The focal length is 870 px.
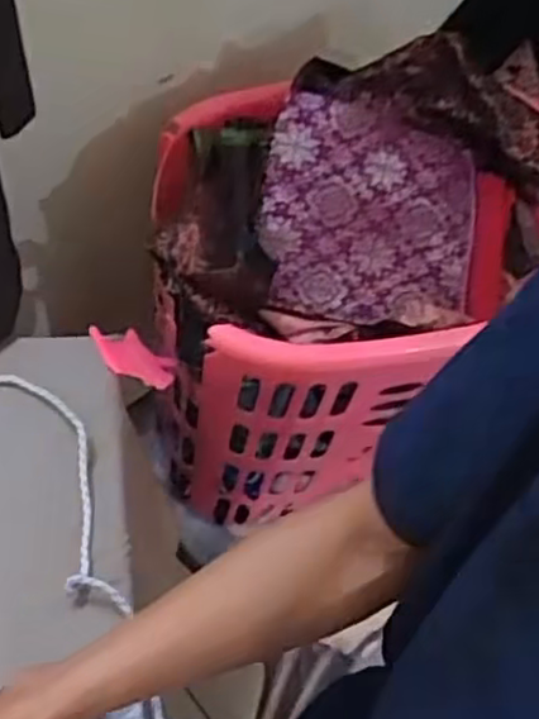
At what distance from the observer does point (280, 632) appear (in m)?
0.453

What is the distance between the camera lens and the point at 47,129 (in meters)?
0.900

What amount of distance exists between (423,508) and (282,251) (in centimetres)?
49.8

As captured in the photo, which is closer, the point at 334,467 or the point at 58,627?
the point at 58,627

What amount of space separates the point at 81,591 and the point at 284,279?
36.4cm

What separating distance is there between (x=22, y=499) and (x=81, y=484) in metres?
0.052

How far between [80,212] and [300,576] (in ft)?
2.194

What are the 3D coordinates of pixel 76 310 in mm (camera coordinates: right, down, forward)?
(-245, -60, 1103)

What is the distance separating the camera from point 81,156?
96.4 cm

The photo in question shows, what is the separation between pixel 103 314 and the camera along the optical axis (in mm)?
1132

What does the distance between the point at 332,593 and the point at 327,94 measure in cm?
58.1

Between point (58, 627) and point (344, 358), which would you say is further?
point (344, 358)

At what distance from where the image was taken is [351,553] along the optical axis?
0.448m

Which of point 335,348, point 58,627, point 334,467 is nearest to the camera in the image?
point 58,627

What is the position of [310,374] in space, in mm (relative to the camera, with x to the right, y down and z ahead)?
(35, 16, 815)

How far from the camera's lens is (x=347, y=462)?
3.256 feet

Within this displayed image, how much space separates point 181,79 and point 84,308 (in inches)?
11.39

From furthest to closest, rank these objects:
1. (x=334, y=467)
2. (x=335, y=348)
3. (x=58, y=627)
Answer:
1. (x=334, y=467)
2. (x=335, y=348)
3. (x=58, y=627)

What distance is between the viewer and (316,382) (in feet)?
2.742

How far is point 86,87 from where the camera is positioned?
891 millimetres

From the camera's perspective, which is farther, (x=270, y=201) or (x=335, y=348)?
(x=270, y=201)

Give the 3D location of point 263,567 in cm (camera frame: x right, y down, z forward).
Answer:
(-0.3, 11.1, 45.8)

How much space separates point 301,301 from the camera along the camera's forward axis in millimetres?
864
